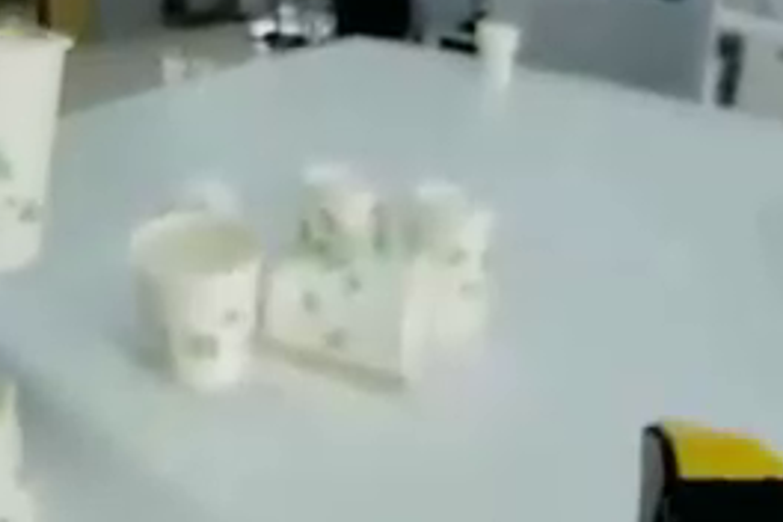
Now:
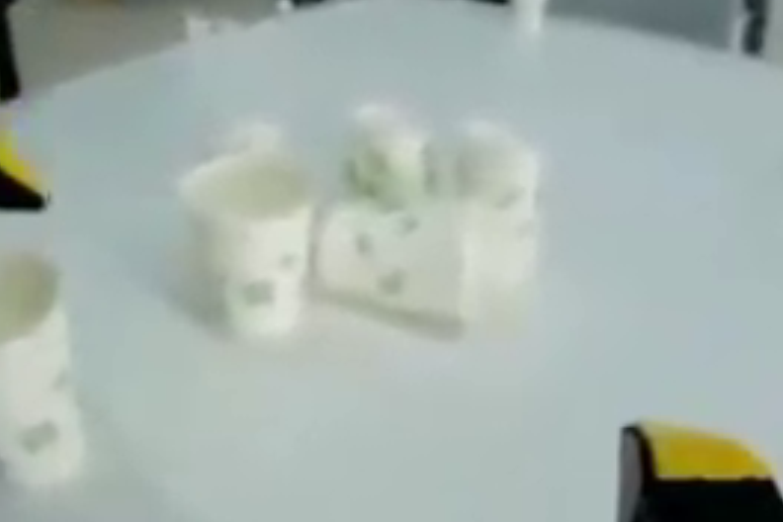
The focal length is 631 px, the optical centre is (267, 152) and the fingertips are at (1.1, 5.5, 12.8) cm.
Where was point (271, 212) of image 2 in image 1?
[217, 269]
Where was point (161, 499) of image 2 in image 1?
out of view
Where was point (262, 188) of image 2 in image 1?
[210, 245]
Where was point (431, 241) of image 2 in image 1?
[377, 299]
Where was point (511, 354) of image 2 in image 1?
[458, 407]
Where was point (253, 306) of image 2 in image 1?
[198, 360]
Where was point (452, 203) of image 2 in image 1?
[400, 261]
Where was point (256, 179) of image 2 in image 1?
[204, 237]
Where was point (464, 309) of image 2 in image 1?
[407, 367]
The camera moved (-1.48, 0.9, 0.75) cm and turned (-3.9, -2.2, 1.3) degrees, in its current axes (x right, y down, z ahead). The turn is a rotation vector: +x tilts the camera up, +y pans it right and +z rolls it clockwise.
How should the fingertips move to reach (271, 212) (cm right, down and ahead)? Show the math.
Same point in image 1: (217, 269)
Lens distortion: small
Corrected for the turn = (217, 269) rotated by (3.9, 2.2, -1.3) degrees = (244, 226)
Shift in x = 244 − 271 = -27 px
Pixels from centre = 244 − 267 = -23 px
Depth = (focal length × move right − pixels from centre × move ahead) / shift = (631 × (-1.48) − (-23) × 0.75) / (-27) = (-933.88 − (-17.25)) / (-27) = -916.63 / (-27) = 33.9 cm
Right of the camera = (x − centre x) × depth / focal length = (271 − 267) × 33.9 / 631 = 0.2 cm
Down from the camera = (y − centre y) × depth / focal length = (212 − 152) × 33.9 / 631 = 3.2 cm
Offset = (right, down, depth) − fingertips = (0.2, 3.2, 33.9) − (1.1, 5.5, 12.8) = (-0.9, -2.3, 21.1) cm
Between the fingers? no
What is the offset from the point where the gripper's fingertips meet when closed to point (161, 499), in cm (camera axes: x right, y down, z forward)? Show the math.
Same point in image 1: out of view, so can't triangulate
Depth by eye ≈ 23.6 cm
Right of the camera ≈ -4.5 cm
Down from the camera ≈ 14.8 cm
Offset = (right, down, depth) − fingertips = (-4.5, 14.8, 23.6) − (1.1, 5.5, 12.8) = (-5.6, 9.3, 10.8) cm
Between the fingers? no
